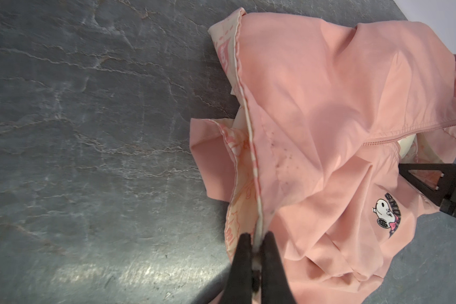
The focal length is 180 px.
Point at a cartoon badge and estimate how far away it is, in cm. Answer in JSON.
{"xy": [386, 209], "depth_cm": 26.5}
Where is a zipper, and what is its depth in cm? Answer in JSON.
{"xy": [397, 139], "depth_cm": 26.8}
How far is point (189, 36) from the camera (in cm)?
17.6
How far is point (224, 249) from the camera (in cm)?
18.6
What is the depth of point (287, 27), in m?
0.201
